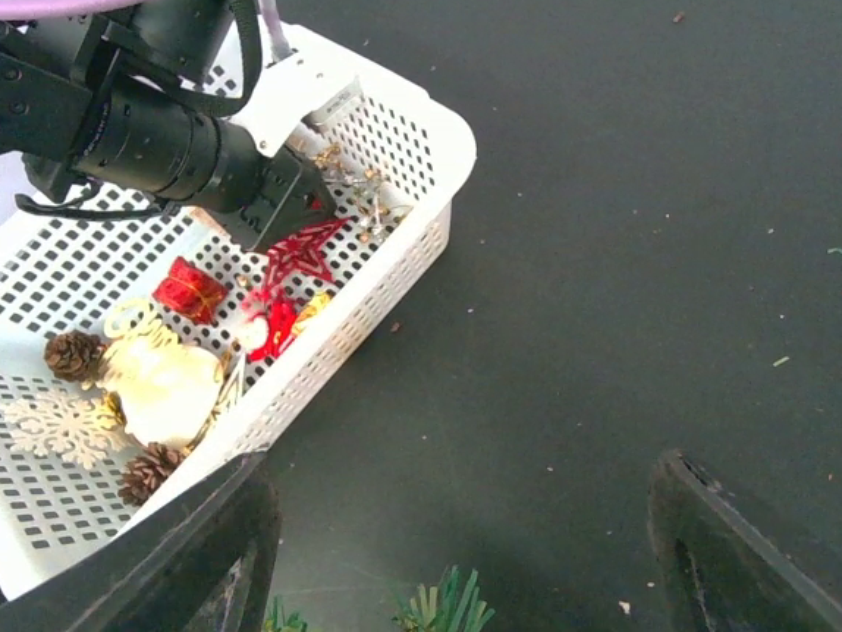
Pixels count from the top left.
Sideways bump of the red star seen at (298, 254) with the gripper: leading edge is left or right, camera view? left
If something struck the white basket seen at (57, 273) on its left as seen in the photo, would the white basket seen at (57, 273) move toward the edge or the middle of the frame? the middle
